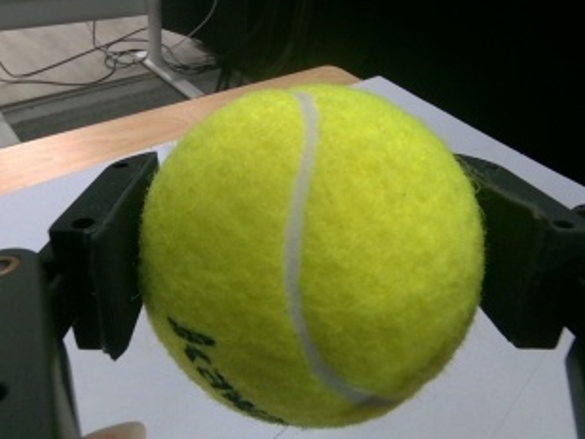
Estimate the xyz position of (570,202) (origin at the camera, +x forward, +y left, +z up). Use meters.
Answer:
(0.513, -0.337, 0.021)

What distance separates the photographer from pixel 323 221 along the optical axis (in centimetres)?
6.4

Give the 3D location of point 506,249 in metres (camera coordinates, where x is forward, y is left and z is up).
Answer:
(0.088, -0.045, -0.006)

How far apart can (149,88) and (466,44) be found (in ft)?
4.554

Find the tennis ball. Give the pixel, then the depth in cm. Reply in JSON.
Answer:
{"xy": [308, 253], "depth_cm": 6.3}

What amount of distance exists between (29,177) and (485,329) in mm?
447

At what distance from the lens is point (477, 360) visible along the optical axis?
0.322 metres

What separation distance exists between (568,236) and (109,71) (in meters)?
2.246

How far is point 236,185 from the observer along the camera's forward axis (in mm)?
66

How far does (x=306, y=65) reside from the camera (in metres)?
1.660

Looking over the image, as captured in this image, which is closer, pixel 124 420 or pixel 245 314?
pixel 245 314

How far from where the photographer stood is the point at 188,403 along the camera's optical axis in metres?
0.253

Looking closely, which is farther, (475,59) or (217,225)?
(475,59)

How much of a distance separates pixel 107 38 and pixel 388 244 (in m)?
2.641

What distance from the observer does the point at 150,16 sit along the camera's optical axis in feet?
6.029

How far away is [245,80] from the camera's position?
2.049 metres

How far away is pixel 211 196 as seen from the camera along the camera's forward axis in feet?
0.222
